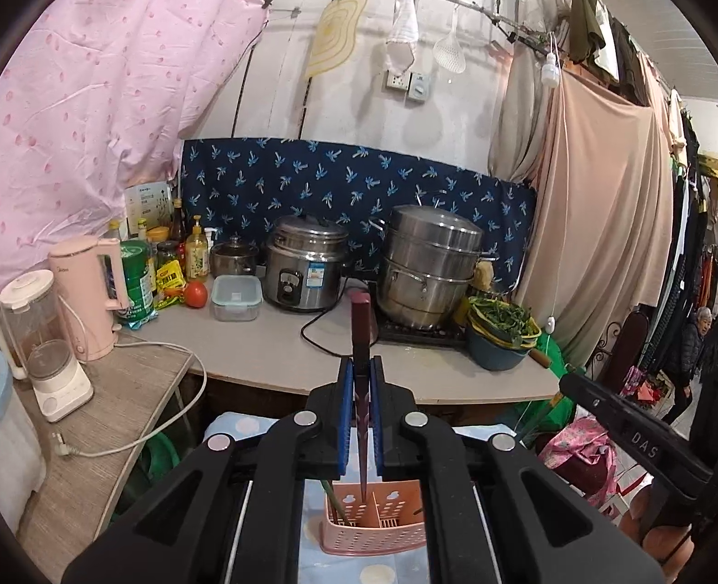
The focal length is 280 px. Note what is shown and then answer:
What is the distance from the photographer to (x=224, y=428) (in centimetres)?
46.0

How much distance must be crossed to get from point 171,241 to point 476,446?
99.7 cm

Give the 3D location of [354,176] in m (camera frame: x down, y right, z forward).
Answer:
(-0.412, -0.018, 0.948)

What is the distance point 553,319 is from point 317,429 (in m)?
0.986

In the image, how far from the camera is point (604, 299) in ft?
3.044

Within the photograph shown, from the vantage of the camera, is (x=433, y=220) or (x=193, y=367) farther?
(x=433, y=220)

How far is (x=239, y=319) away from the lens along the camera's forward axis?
0.728m

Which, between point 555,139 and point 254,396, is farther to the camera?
point 555,139

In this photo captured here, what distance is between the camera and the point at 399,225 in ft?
2.408

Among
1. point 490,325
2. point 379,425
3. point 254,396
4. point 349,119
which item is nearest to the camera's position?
point 379,425

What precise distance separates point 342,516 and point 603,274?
4.356 ft

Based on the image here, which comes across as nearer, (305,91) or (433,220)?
(433,220)

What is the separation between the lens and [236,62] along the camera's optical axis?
2.557 feet

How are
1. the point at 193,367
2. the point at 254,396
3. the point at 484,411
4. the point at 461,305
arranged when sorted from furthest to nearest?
the point at 461,305, the point at 484,411, the point at 254,396, the point at 193,367

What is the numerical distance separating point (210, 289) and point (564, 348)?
160.4 centimetres

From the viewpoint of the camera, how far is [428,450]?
0.063 m

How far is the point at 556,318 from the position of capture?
1.102 meters

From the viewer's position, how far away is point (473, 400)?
2.024ft

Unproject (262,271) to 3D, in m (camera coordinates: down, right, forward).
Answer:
(-0.075, -0.353, 0.994)

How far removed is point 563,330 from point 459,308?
730mm

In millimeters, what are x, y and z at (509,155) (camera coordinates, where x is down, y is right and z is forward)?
(-574, 632, 962)

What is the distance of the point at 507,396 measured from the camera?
0.637 m

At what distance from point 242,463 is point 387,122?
3.845ft
